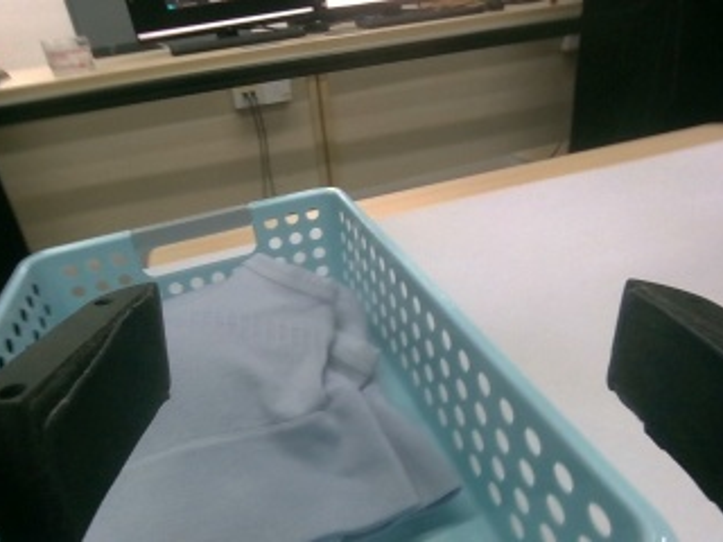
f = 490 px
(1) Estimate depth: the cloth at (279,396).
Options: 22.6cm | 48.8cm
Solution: 22.6cm
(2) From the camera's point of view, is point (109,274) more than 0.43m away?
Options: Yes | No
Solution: No
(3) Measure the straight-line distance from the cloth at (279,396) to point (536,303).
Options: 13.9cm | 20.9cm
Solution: 20.9cm
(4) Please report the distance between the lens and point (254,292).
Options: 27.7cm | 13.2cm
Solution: 27.7cm
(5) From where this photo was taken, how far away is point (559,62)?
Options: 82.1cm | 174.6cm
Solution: 174.6cm
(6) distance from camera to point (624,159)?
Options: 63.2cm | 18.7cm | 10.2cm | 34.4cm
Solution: 63.2cm
